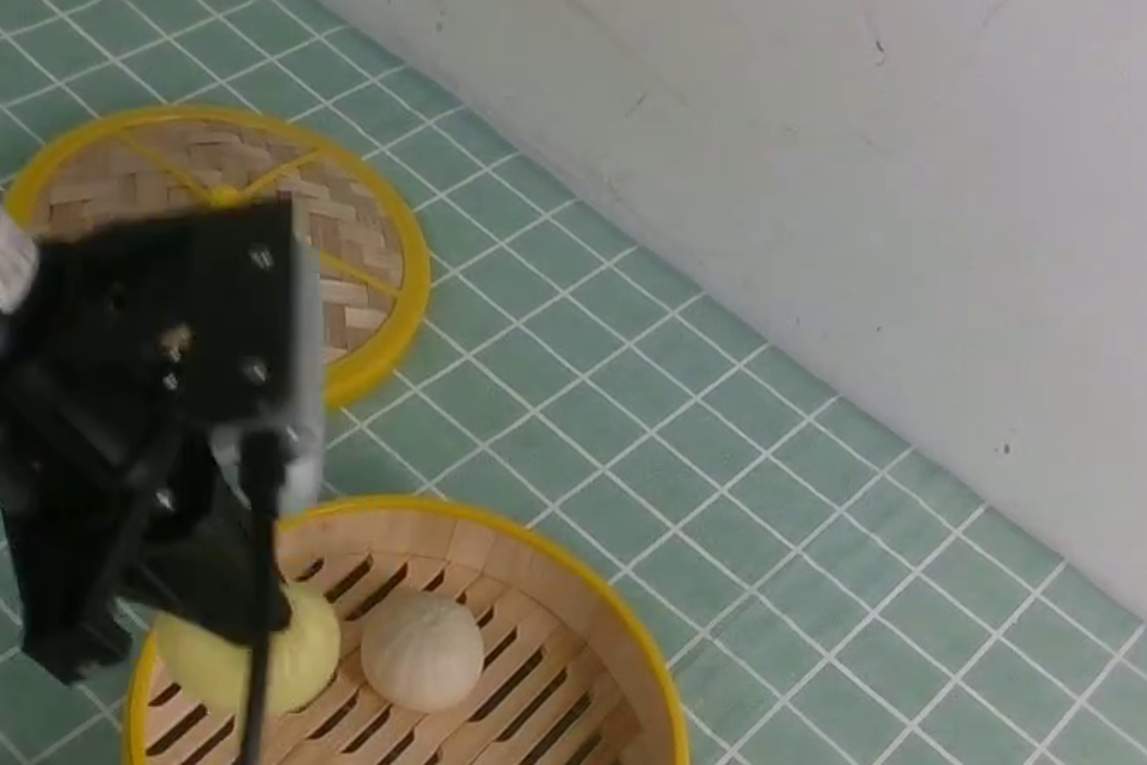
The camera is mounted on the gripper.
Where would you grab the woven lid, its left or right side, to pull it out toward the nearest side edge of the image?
Left

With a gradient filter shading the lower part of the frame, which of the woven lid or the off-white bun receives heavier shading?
The off-white bun

